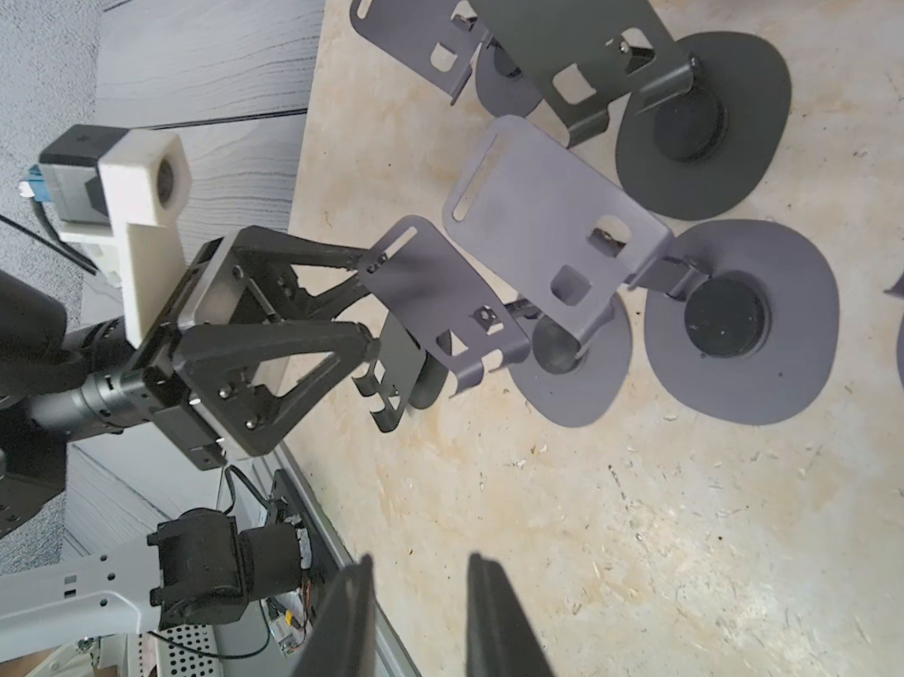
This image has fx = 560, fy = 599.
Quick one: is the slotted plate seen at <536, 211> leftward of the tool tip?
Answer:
No.
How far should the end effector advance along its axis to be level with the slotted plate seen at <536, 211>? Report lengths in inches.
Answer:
5.7 in.
